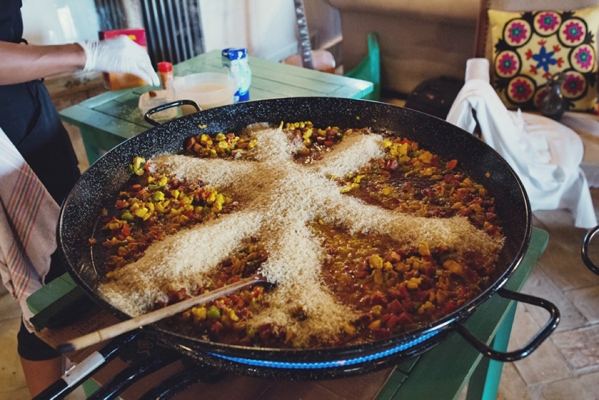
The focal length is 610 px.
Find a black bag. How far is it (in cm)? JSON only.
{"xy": [435, 96], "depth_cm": 222.9}
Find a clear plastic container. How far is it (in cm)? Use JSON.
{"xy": [204, 90], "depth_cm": 141.1}
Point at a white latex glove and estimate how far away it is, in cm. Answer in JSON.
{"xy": [119, 58], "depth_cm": 121.4}
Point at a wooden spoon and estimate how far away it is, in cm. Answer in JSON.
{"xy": [156, 315], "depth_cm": 72.6}
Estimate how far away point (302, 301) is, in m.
0.817
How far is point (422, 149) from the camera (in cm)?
116.0
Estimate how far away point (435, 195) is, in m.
1.031
